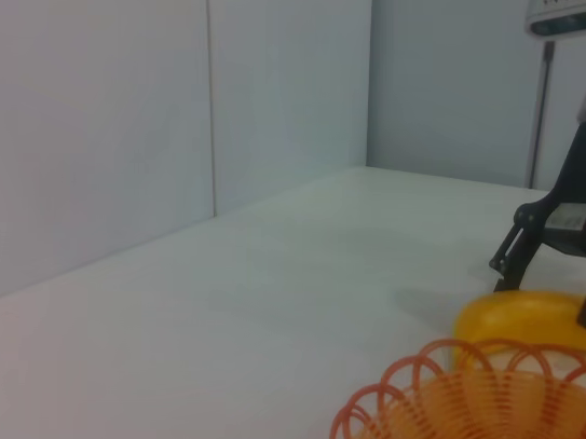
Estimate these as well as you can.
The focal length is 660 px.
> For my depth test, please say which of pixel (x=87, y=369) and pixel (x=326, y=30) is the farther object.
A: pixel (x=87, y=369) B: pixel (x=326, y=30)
B
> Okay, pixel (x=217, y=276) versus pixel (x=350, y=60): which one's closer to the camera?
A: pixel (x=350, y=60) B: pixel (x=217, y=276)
B
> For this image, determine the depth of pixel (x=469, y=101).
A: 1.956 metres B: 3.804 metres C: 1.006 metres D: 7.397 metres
C
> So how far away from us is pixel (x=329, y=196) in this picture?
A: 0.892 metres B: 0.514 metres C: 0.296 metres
A
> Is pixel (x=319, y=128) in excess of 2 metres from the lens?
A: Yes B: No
B
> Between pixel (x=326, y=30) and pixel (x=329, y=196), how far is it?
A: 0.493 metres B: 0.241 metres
B
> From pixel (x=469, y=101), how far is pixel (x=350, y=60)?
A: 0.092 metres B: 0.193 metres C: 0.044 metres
B
